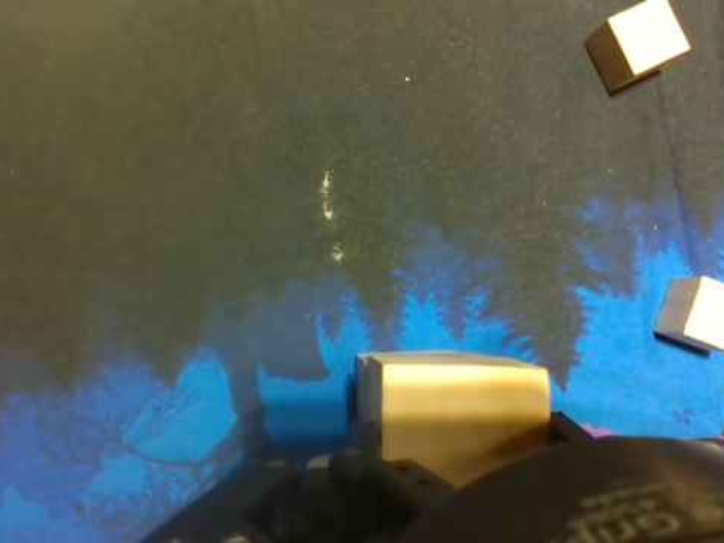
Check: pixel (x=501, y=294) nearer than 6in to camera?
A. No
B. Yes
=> A
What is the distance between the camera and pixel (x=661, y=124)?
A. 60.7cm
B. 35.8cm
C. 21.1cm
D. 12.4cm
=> B
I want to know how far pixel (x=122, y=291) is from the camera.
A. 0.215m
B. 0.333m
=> B
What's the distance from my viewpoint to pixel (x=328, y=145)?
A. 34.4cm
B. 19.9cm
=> A
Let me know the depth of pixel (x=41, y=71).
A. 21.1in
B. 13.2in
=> B
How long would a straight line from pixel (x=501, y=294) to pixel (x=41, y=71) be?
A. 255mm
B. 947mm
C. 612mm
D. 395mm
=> A
